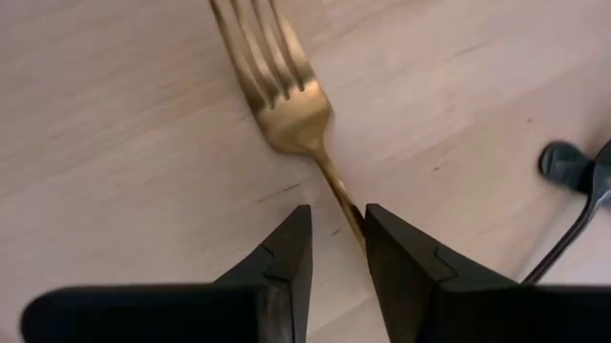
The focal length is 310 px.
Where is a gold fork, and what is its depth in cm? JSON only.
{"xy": [285, 100], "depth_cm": 9.6}
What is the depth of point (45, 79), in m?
0.08
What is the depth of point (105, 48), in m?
0.08
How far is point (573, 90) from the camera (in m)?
0.13
